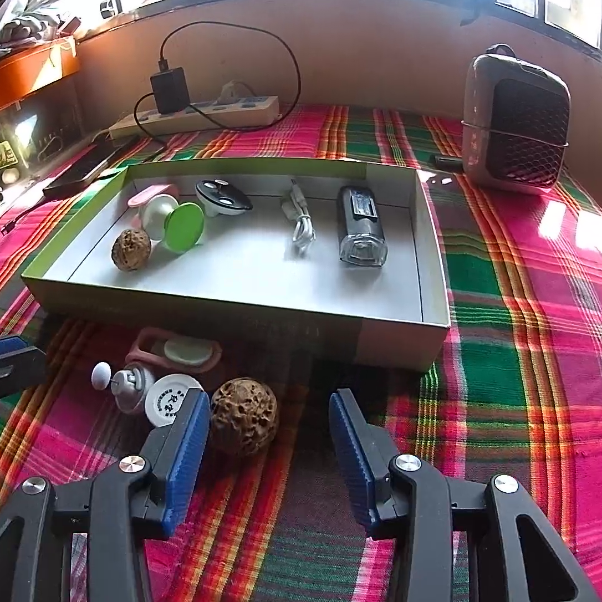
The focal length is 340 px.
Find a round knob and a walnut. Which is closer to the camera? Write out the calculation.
Round knob: at (127, 382), depth ≈ 14.0 cm
Walnut: at (244, 418), depth ≈ 11.9 cm
Depths: 11.9 < 14.0
Closer: walnut
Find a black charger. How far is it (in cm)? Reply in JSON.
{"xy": [171, 91], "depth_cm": 40.0}
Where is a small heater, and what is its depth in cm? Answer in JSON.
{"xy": [515, 129], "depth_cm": 20.4}
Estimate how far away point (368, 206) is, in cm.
20.6
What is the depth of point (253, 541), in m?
0.110
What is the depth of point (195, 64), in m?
0.444
